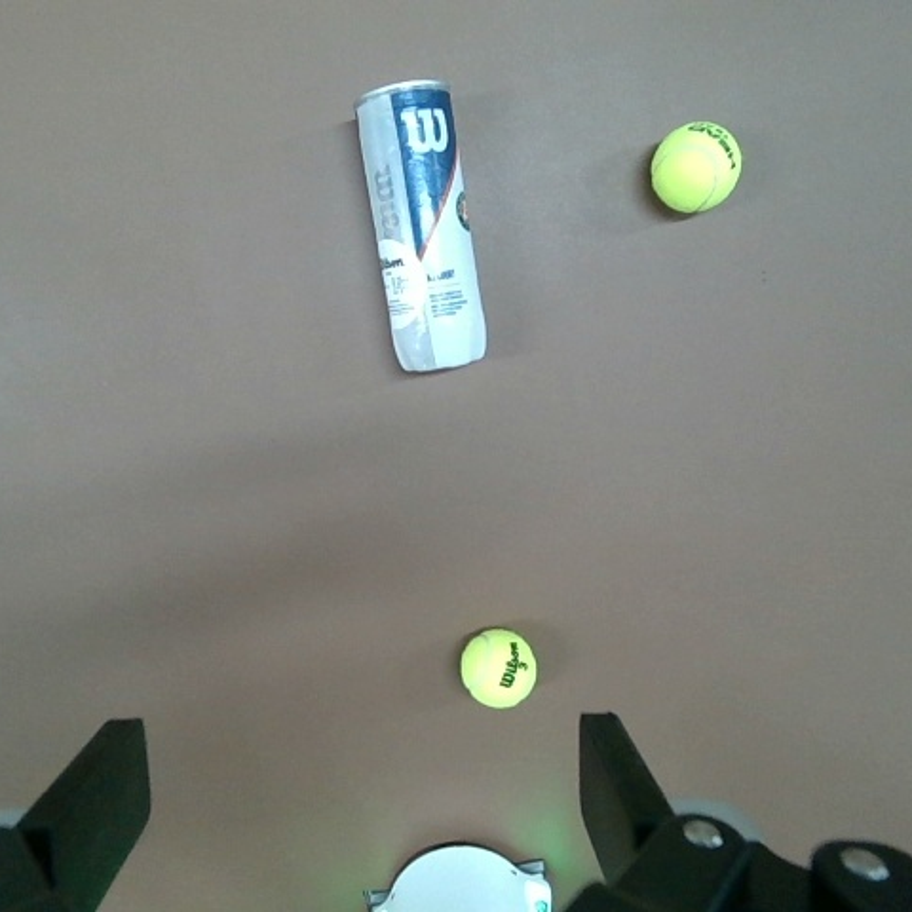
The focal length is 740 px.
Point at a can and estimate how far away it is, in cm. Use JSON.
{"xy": [405, 122], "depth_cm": 53.4}
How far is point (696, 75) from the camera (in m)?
0.595
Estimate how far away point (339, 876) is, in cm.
75.6
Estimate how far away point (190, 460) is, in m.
0.660
